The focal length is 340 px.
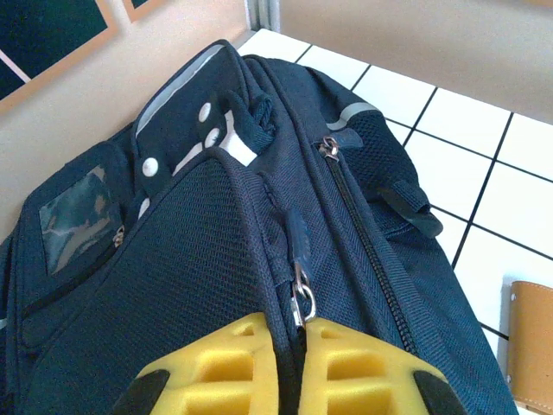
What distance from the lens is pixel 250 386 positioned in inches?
2.34

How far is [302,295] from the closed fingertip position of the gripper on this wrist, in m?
0.01

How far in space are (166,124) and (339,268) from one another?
0.734ft

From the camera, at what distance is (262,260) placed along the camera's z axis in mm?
99

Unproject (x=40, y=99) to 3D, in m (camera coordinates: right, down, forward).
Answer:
(-0.247, -0.115, 0.356)

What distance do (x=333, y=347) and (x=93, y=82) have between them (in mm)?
434

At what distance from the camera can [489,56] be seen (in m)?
0.46

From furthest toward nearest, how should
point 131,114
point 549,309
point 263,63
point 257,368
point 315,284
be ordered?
point 131,114, point 549,309, point 263,63, point 315,284, point 257,368

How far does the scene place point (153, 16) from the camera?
430 millimetres

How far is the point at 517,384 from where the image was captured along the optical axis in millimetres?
271

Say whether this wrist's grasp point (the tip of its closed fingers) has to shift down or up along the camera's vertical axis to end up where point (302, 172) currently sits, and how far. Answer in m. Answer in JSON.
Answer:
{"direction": "up", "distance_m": 0.051}

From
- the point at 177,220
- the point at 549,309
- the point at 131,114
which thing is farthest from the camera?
the point at 131,114

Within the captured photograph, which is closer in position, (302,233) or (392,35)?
(302,233)

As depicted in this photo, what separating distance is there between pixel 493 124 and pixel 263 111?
377 millimetres

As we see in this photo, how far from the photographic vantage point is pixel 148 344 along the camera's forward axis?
0.423 ft

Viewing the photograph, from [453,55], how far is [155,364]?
0.56m

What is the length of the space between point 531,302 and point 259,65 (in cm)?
30.7

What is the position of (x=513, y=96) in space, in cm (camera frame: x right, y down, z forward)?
(33.5, -15.8, 47.4)

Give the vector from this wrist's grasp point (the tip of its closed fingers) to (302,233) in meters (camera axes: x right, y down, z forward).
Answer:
(0.008, -0.026, 0.016)

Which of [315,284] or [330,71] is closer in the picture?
[315,284]

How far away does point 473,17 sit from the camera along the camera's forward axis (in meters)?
0.44

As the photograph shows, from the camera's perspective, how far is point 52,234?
11.90 inches

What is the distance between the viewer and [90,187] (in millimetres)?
317

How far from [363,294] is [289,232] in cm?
3.1

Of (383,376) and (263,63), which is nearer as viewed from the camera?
(383,376)

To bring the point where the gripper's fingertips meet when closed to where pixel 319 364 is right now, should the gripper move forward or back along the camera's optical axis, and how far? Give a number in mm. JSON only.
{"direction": "back", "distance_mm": 27}

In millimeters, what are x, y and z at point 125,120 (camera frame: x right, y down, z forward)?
(-201, -119, 457)
